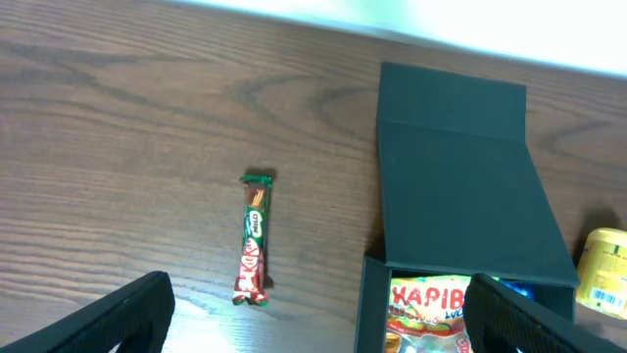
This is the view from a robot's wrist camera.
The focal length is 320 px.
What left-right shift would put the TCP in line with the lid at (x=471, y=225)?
164 mm right
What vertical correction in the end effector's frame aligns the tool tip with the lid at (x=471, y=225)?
119 mm down
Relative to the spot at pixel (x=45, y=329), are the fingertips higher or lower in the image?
higher
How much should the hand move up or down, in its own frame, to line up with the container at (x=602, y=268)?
181 mm down
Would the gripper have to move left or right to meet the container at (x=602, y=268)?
right
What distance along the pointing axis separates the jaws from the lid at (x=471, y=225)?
approx. 205 mm
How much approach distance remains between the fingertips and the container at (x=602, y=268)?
approx. 208 mm
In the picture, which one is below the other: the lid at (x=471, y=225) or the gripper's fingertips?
the gripper's fingertips
